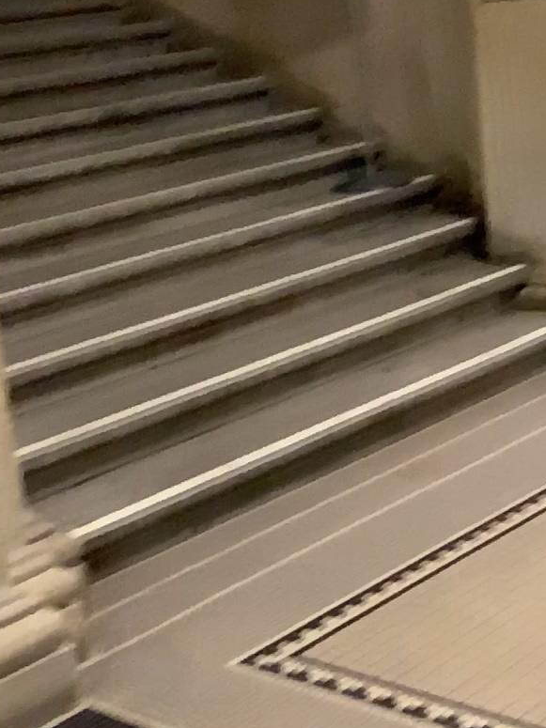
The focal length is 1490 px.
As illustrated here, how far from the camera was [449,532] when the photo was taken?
13.5 ft

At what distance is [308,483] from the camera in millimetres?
4584

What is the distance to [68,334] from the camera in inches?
195

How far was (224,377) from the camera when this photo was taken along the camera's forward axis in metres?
4.87
